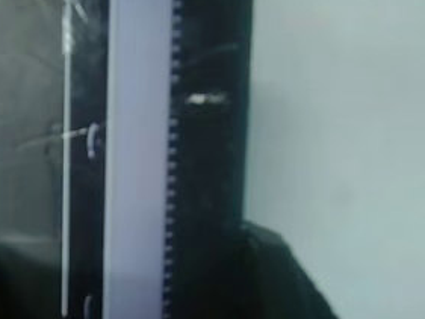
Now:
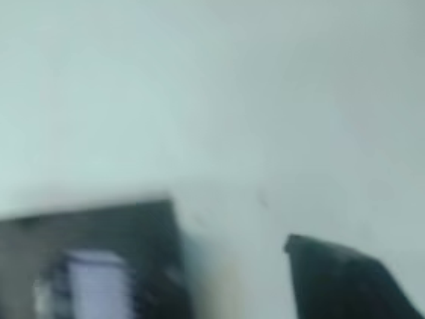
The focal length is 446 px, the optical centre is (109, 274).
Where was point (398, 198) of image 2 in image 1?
out of view
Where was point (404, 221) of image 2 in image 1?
out of view
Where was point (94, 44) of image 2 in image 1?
out of view
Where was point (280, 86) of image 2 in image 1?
out of view
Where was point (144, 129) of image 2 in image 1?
out of view
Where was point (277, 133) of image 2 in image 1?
out of view
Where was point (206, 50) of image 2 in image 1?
out of view
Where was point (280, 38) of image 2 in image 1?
out of view
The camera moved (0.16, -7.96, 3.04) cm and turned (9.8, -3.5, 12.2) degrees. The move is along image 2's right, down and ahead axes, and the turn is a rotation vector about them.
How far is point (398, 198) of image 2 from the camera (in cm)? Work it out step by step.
Match in image 1: out of view, so can't triangulate
Estimated depth ≈ 14.3 cm
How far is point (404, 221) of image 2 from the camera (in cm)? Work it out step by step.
Match in image 1: out of view, so can't triangulate
Estimated depth ≈ 14.1 cm
